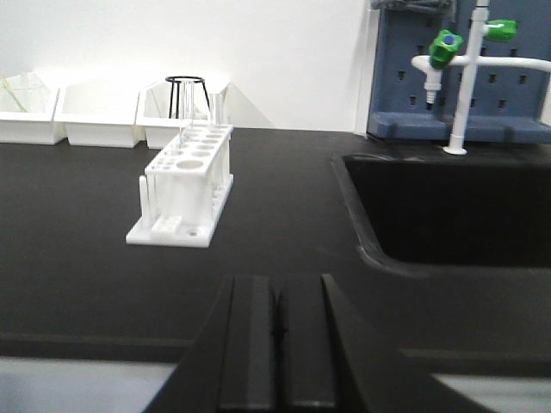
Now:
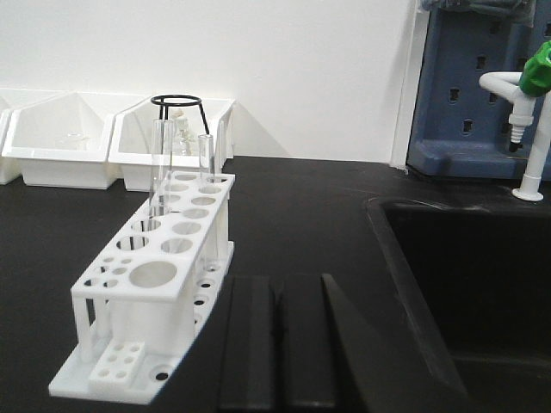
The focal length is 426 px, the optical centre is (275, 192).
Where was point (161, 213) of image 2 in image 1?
[188, 141]
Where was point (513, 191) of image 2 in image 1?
[444, 148]
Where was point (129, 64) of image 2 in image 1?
[145, 53]
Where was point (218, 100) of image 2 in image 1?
[216, 81]
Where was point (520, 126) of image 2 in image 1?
[432, 91]
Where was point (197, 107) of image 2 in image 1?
[201, 84]
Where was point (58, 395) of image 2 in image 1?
[133, 243]
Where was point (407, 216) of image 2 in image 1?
[362, 165]
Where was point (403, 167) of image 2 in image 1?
[363, 134]
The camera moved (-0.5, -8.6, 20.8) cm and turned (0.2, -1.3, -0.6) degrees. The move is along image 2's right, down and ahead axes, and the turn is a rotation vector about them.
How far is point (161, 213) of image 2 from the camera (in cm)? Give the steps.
Match in image 1: (188, 141)
Lens distortion: small
With the camera's turn undone = (188, 141) rotated by (-0.2, 1.3, 0.6) degrees = (199, 142)
Parallax in y = 142 - 213 = -71 px
Pixels from centre = 142 - 192 = -50 px
Depth = (focal length * move down - pixels from centre * move ahead) / parallax = (426 * (-8.6) - (-50) * 20.8) / (-71) = (-3663.6 - (-1040)) / (-71) = -2623.6 / (-71) = 37.0 cm
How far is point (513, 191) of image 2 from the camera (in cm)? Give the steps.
Match in image 1: (444, 148)
Lens distortion: small
With the camera's turn undone = (444, 148) rotated by (-0.2, 1.3, 0.6) degrees = (456, 151)
Parallax in x = 456 - 513 = -57 px
Pixels from centre = 456 - 275 = 181 px
Depth = (focal length * move right - pixels from centre * move ahead) / parallax = (426 * (-0.5) - 181 * 20.8) / (-57) = (-213 - 3764.8) / (-57) = -3977.8 / (-57) = 69.8 cm
